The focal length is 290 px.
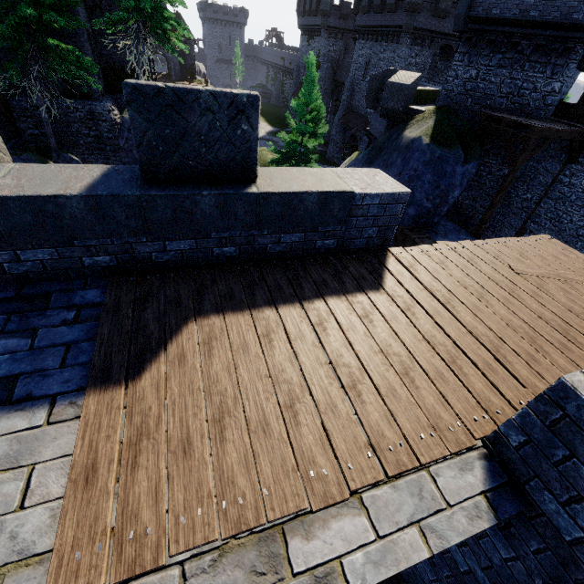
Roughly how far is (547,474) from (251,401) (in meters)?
2.27

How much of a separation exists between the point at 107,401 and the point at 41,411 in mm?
483

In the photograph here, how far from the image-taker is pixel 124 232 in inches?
134

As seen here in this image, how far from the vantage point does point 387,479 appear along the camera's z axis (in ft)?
7.50

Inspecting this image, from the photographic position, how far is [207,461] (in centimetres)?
220

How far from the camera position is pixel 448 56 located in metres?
30.3

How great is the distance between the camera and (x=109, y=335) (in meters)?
2.96

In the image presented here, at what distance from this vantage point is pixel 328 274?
420 cm

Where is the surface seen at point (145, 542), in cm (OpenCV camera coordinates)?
(-91, 156, 181)

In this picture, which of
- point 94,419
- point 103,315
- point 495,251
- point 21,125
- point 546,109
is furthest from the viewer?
point 21,125

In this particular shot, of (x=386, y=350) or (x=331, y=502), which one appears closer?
(x=331, y=502)

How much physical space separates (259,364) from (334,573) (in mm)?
1607

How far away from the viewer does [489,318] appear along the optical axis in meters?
3.85

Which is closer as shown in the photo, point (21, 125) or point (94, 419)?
point (94, 419)

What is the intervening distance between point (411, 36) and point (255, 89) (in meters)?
54.9

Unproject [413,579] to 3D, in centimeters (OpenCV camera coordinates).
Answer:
(158, 374, 379)

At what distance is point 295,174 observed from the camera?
4.23 meters

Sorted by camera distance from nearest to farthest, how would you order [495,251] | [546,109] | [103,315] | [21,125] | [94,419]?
[94,419], [103,315], [495,251], [546,109], [21,125]

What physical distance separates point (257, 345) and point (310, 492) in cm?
140

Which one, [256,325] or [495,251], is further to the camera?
[495,251]

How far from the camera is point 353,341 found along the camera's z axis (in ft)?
10.7

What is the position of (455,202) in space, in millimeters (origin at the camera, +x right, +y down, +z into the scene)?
(9659, -5300, 17219)

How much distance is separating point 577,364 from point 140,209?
5353 mm
